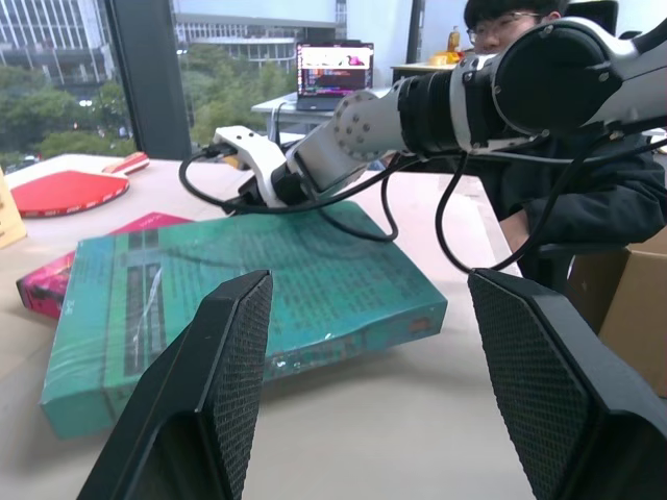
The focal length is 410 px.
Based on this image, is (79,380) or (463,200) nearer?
(79,380)

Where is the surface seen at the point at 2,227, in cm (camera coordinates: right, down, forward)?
(-36.0, -2.8, 43.9)

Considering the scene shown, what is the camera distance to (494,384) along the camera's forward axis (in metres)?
0.09

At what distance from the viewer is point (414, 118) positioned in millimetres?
281

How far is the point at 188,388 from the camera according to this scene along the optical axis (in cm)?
6.1

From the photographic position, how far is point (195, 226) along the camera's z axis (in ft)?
1.17

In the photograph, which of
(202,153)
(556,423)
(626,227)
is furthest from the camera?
(626,227)

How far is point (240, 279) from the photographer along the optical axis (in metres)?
0.09

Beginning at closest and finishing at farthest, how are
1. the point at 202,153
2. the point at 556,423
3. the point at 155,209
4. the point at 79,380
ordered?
the point at 556,423 < the point at 79,380 < the point at 202,153 < the point at 155,209

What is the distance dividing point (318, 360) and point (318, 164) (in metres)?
0.17

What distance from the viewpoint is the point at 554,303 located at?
0.247 feet

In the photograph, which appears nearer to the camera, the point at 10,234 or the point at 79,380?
the point at 79,380

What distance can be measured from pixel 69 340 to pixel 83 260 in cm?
9.2

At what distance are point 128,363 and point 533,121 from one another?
26.6 centimetres

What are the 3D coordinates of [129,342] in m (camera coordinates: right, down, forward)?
(-0.120, 0.052, 0.240)

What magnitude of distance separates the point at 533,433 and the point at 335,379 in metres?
0.21

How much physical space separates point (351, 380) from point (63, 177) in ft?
1.90

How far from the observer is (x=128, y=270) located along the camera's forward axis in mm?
300

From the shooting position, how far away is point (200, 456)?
60 mm

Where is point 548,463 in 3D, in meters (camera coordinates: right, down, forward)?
(0.035, 0.035, 0.067)

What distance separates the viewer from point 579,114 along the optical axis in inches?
8.82

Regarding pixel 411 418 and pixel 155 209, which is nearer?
pixel 411 418

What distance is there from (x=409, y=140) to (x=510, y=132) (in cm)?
6.7
